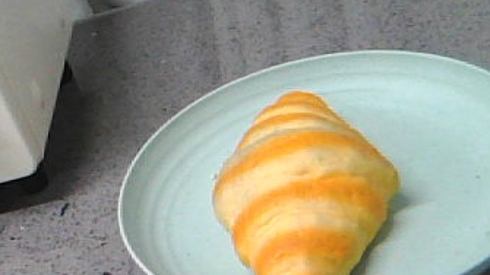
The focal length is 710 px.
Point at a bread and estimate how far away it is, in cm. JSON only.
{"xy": [303, 189], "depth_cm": 30.7}
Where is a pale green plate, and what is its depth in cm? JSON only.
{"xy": [465, 141], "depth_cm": 35.7}
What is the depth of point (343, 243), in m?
0.298
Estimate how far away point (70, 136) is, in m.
0.504
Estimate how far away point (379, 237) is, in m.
0.325
